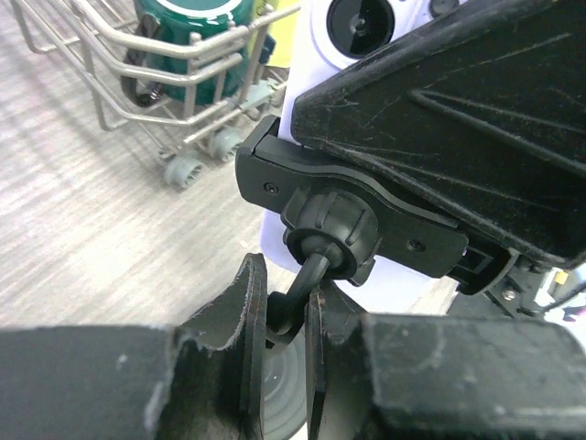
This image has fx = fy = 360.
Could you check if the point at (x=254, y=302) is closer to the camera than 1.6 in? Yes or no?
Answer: no
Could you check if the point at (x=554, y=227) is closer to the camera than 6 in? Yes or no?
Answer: yes
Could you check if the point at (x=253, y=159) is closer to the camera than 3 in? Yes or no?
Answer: no
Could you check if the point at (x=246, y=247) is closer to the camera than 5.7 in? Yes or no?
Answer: no
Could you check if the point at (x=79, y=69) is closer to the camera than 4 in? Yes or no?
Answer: no
